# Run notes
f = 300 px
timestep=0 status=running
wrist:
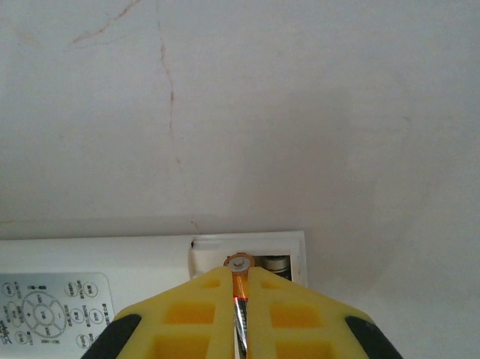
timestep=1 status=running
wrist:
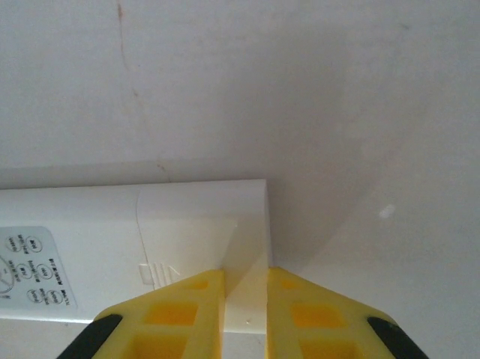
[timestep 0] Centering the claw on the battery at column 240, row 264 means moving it 0.001 meters left and 0.007 meters up.
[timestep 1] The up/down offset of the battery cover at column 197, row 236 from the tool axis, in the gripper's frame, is 0.020 meters up.
